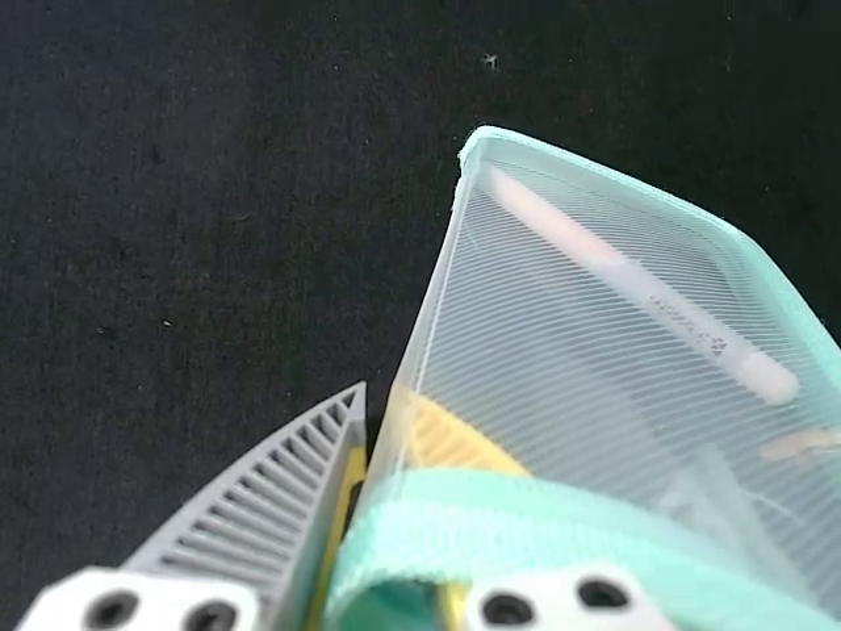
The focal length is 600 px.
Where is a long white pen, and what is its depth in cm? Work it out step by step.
Position in the image: (752, 367)
Opposite edges: (490, 179), (793, 397)
Size in pixels = √((793 − 490)² + (397 − 179)²) = 373 px
Actual size ≈ 11.9 cm
Distance from the camera = focal length × actual size ÷ size in pixels = 600 × 11.9 ÷ 373 = 19.1 cm
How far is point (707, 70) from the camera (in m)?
0.21
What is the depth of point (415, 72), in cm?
21.4
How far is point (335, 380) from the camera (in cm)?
21.6
